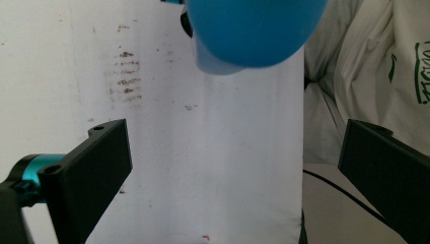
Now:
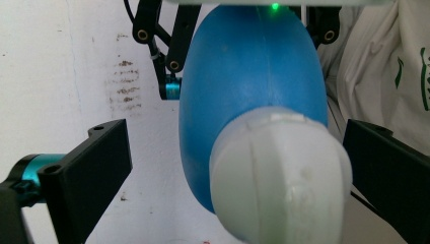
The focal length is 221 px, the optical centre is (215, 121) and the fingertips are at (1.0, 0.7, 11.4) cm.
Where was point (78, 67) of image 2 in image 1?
[78, 57]
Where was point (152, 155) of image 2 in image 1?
[152, 147]
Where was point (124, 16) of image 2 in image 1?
[126, 7]
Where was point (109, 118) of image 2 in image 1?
[108, 110]
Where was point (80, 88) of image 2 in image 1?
[80, 79]
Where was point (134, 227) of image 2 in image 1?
[132, 220]
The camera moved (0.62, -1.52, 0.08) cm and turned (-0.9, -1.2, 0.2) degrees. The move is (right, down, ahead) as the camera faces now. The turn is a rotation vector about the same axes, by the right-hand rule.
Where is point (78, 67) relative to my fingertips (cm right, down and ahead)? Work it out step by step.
Match in image 1: (78, 57)
Lens distortion: small, but the point shifts too little to triangulate reliably
Depth by eye ~ 27.3 cm
Right of the camera ~ -17.1 cm
Down from the camera ~ -6.8 cm
Offset = (right, down, depth) - fingertips = (-17.1, -6.8, 27.3) - (1.0, 0.7, 11.4) = (-18.1, -7.5, 15.9) cm
Between the fingers? no
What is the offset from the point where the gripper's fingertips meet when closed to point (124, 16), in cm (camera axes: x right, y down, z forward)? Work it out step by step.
Match in image 1: (126, 7)
Lens distortion: small
With the camera's turn undone = (126, 7) rotated by (0.9, 1.2, -0.2) degrees = (130, 4)
Shift in y = 4 - 16 = -12 px
Pixels from centre = 4 - 121 = -117 px
Depth = (focal length * move down - pixels from centre * move ahead) / shift = (221 * (-1.52) - (-117) * 0.08) / (-12) = (-335.92 - (-9.36)) / (-12) = -326.56 / (-12) = 27.2 cm
Right of the camera = (x - centre x) * depth / focal length = (124 - 215) * 27.2 / 221 = -11.2 cm
Down from the camera = (y - centre y) * depth / focal length = (16 - 121) * 27.2 / 221 = -12.9 cm
Offset = (right, down, depth) - fingertips = (-11.2, -12.9, 27.2) - (1.0, 0.7, 11.4) = (-12.2, -13.6, 15.8) cm
Between the fingers? no
